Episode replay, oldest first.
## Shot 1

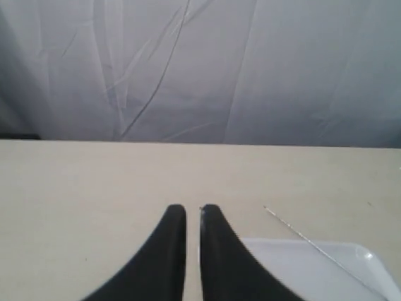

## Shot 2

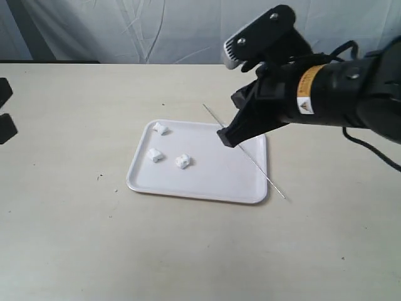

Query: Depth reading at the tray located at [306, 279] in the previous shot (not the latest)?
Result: 0.457 m.
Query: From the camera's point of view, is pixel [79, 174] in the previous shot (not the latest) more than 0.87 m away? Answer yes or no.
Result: No.
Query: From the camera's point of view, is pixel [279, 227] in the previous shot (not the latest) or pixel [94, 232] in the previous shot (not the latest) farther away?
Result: Pixel [279, 227] in the previous shot (not the latest).
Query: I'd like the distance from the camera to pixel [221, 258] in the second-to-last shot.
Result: 0.084 m.
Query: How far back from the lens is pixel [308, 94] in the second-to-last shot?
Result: 0.865 m.
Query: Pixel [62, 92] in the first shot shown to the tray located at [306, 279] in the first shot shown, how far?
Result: 0.582 m.
